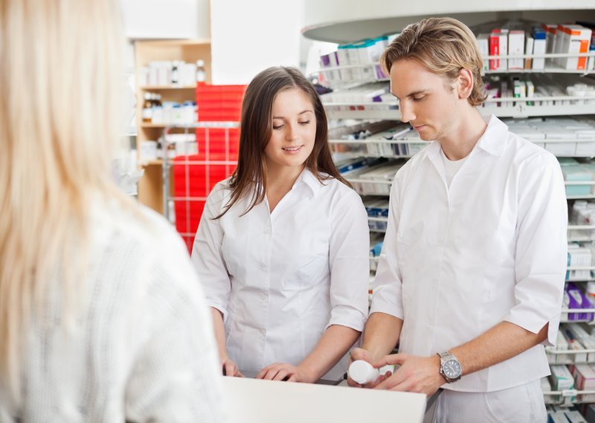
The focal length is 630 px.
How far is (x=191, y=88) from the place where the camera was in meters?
7.82

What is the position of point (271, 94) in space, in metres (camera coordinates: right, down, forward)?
(-0.08, -0.34, 1.86)

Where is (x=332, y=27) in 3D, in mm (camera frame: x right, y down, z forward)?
(142, -741, 2539)

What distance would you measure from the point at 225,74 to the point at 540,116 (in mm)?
4865

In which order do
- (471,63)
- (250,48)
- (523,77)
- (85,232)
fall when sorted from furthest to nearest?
(250,48)
(523,77)
(471,63)
(85,232)

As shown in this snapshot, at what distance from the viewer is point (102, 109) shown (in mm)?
706

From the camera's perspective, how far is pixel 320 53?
121 inches

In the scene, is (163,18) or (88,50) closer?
(88,50)

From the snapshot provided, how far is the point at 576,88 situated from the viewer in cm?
206

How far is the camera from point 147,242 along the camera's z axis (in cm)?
69

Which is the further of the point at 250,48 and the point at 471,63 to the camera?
the point at 250,48

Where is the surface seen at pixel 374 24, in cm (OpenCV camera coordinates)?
(32, -77, 262)

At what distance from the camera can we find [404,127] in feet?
7.84

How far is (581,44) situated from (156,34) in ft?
20.2

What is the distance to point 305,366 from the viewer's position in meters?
1.73

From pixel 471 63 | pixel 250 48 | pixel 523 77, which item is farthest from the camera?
pixel 250 48

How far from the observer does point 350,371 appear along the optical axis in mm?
1465

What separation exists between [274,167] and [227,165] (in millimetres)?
2811

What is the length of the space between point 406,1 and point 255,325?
1.17m

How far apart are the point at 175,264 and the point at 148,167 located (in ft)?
24.0

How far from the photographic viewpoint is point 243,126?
1.93 m

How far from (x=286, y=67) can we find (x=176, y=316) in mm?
1423

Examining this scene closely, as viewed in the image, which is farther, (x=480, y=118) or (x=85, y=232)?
(x=480, y=118)
